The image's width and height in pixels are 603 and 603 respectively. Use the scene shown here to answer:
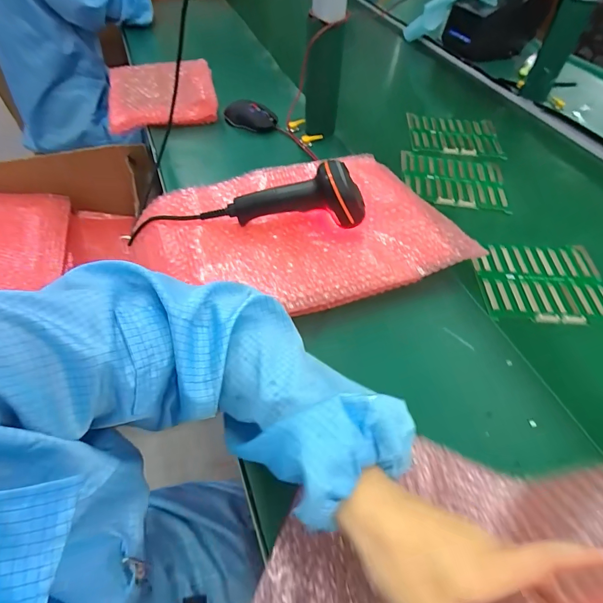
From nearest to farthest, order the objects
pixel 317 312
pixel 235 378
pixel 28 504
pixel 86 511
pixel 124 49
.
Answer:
pixel 28 504 → pixel 86 511 → pixel 235 378 → pixel 317 312 → pixel 124 49

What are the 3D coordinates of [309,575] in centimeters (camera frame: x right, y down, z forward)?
(0.7, 22.5, 30.9)

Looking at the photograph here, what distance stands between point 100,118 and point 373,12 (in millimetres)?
1215

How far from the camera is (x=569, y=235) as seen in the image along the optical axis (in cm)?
62.4

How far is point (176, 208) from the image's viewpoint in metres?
0.529

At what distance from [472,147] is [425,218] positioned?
0.369m

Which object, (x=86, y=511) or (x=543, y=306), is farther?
(x=543, y=306)

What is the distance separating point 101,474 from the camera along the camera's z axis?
23.5 cm

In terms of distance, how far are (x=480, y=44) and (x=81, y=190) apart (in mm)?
1223

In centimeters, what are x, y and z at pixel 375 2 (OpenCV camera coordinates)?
(30.7, -124.0, 155.6)

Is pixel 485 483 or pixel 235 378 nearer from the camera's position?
pixel 235 378

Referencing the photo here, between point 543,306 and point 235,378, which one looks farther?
point 543,306

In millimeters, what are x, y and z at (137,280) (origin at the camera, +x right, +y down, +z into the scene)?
(-128, -17, 294)

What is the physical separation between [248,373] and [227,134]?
58.1 cm

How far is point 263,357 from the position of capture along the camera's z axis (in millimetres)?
286

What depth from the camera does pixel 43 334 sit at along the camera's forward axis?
21.7cm

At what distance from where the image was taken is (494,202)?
667 millimetres

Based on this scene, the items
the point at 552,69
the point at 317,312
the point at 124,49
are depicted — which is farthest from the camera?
the point at 124,49

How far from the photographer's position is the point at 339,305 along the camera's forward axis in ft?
1.572

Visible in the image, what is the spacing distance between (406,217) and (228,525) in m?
0.467

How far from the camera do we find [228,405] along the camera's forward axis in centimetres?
29.9

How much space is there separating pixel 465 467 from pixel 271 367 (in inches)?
9.17

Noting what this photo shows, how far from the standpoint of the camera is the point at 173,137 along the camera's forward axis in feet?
2.377
